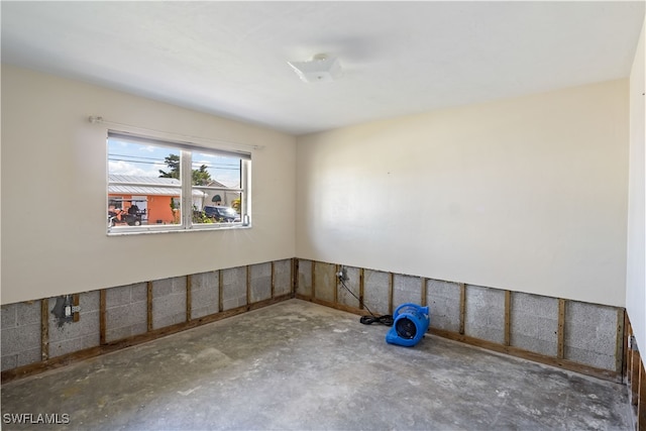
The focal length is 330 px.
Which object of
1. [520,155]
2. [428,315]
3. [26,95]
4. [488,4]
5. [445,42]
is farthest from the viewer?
[428,315]

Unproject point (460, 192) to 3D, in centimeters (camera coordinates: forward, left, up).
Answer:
(375, -159, 27)

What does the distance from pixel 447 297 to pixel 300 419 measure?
2306 millimetres

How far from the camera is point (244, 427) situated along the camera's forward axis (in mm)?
2250

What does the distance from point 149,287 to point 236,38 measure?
2.84m

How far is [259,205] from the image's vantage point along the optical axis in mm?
4871

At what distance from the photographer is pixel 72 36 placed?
2.27 m

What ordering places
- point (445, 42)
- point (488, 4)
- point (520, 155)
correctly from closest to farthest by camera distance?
point (488, 4) → point (445, 42) → point (520, 155)

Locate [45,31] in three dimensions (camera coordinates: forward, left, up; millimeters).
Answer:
(2211, 1883, 1249)

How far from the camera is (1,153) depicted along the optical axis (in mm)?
2682

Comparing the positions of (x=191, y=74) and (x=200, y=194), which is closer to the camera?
(x=191, y=74)

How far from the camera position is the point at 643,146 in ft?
6.70

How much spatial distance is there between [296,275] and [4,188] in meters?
3.74

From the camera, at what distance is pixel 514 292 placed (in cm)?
342

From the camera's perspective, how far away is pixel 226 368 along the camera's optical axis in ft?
10.0

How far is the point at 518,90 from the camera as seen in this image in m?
3.17

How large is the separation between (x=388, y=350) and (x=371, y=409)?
1098mm

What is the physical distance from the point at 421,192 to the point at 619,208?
1.84 meters

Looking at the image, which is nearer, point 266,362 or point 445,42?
point 445,42

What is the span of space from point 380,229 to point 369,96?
70.7 inches

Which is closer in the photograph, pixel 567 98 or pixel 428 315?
pixel 567 98

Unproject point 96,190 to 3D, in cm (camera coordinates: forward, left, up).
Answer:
(323, 225, 25)

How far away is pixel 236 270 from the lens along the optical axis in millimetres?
4594
